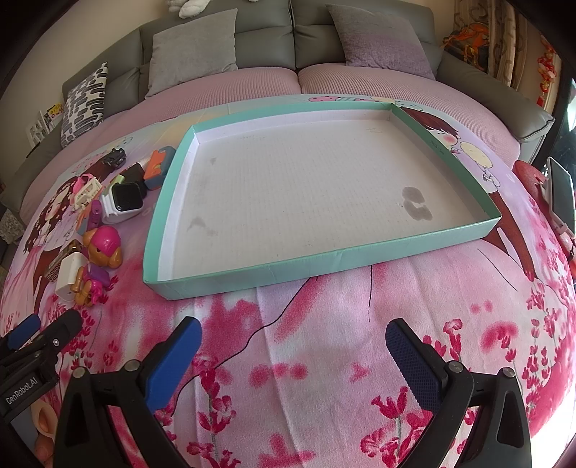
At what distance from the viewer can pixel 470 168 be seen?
0.196 m

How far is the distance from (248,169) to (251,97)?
333 millimetres

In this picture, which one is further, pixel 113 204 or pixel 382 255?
pixel 113 204

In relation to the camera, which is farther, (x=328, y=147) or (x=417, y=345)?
(x=328, y=147)

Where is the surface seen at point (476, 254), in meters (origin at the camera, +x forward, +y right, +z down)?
(0.142, 0.158, 0.000)

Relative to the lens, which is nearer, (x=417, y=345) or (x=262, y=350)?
(x=417, y=345)

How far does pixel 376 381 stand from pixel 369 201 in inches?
5.44

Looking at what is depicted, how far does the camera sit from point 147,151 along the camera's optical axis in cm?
27.6

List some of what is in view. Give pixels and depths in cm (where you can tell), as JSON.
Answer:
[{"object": "shallow teal tray", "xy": [169, 201], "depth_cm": 17.2}, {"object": "stand", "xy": [552, 224]}, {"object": "white smartwatch", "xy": [120, 201], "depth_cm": 16.1}]

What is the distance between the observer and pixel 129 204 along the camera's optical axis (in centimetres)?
17.1

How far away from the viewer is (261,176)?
0.203m

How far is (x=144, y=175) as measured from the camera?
0.211 meters

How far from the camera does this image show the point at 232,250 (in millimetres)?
160

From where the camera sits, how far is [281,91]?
1.397 ft

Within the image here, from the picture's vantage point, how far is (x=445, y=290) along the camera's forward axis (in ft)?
0.428

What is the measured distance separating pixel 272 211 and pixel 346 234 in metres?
0.062

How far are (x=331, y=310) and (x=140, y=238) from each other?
0.186m

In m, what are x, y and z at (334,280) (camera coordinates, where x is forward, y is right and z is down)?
(0.143, 0.028, 0.017)
